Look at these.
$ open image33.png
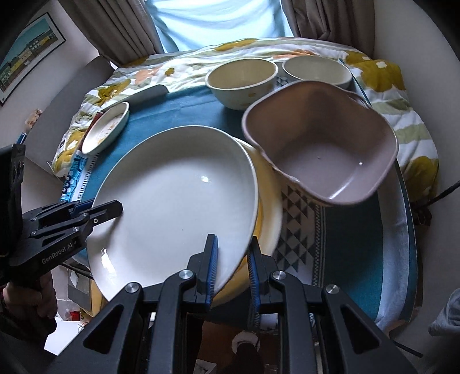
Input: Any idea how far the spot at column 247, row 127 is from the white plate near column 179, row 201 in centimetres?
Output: 9.4 cm.
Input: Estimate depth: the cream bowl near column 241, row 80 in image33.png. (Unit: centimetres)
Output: 26.0 cm.
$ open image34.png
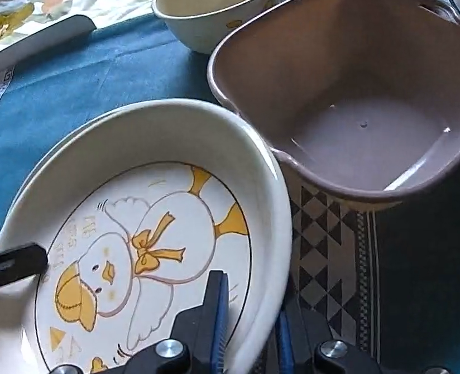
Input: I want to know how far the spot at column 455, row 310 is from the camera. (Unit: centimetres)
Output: 13.4 cm.
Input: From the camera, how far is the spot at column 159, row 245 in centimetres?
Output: 14.5 cm.
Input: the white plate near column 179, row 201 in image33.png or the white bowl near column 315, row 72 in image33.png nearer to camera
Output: The white plate.
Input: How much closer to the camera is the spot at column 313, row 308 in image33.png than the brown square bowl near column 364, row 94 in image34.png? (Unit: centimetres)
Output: 14.9 cm.
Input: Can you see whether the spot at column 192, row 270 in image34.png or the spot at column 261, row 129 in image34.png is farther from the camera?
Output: The spot at column 261, row 129 in image34.png.
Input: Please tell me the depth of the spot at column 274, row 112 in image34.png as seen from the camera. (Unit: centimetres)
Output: 20.4 cm.
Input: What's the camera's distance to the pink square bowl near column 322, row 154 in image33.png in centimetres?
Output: 18.8 cm.
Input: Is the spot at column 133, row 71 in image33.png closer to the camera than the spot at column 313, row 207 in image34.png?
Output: No.
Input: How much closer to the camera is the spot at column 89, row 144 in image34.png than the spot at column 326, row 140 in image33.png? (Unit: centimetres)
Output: 2.6 cm.
